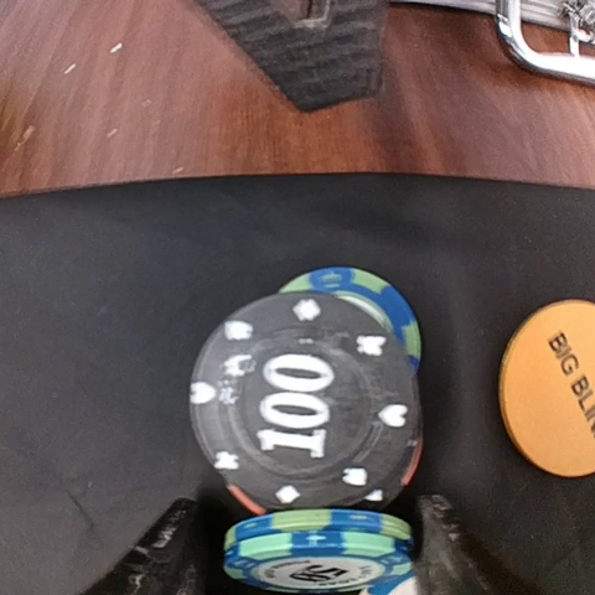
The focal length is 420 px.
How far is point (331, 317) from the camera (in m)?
0.068
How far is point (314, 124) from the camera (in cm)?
12.8
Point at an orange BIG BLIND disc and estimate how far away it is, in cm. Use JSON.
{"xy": [572, 383], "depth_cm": 9.6}
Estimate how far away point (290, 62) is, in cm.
6.2
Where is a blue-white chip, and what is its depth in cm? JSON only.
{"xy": [357, 285], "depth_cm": 10.2}
